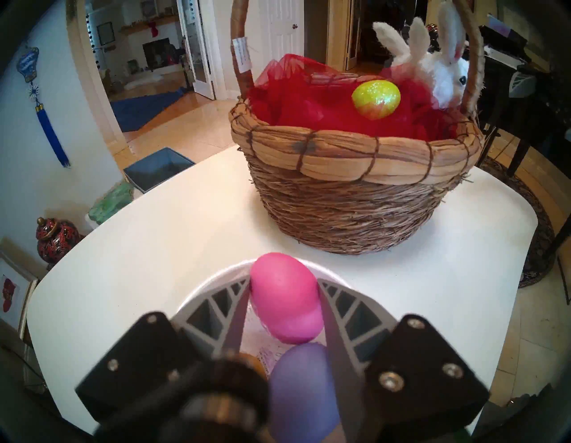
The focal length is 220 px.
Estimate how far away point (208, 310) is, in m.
0.09
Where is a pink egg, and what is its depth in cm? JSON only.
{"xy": [286, 297], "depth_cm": 12.0}
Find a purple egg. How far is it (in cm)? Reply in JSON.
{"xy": [301, 392], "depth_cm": 9.5}
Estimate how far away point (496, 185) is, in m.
0.30
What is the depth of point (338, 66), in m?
3.61
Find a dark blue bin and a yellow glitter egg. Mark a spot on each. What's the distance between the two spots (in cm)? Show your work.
Dark blue bin: at (159, 169), depth: about 138.1 cm
Yellow glitter egg: at (377, 99), depth: about 17.1 cm
Difference across the image: about 94.6 cm
Depth difference = 138.1 - 17.1 = 121.0 cm
Straight-line distance = sqrt(difference across the image^2 + depth difference^2) = sqrt(94.6^2 + 121.0^2) = 153.6 cm
